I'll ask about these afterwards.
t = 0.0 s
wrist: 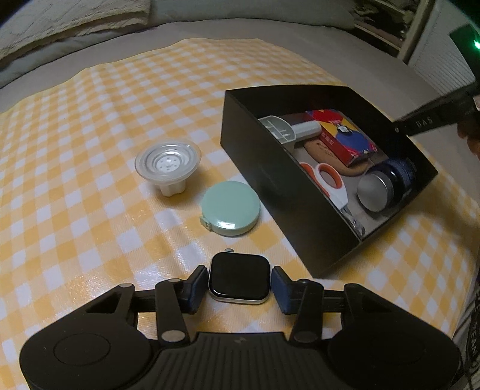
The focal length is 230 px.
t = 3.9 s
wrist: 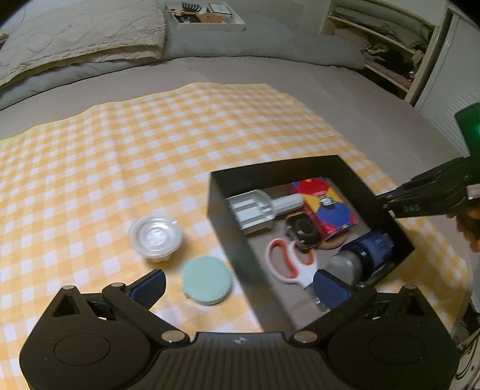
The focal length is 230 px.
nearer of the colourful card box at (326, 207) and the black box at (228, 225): The black box
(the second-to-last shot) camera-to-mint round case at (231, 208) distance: 0.188 metres
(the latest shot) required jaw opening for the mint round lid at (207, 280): 0.051 metres
